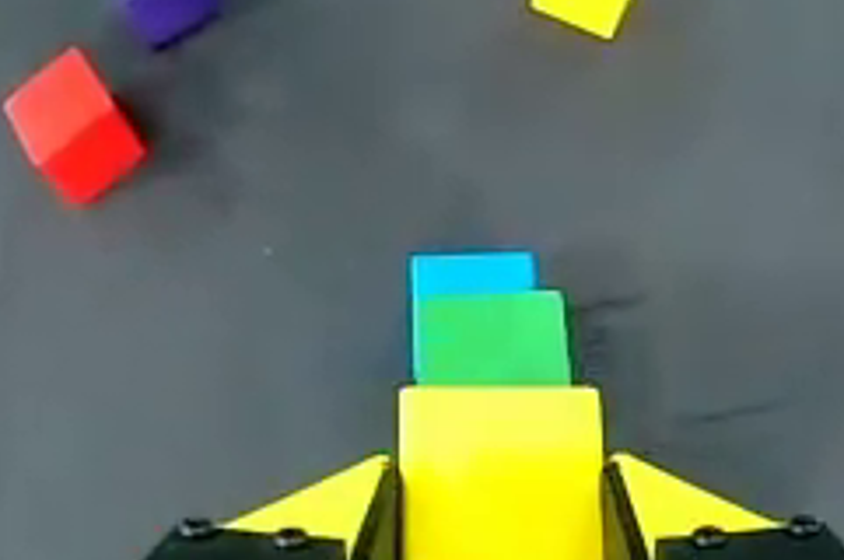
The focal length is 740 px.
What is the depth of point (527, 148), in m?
0.229
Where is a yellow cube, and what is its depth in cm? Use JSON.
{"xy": [502, 481], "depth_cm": 11.3}
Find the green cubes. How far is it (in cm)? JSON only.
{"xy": [492, 341], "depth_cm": 14.2}
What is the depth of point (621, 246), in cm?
21.8
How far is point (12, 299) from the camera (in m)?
0.188
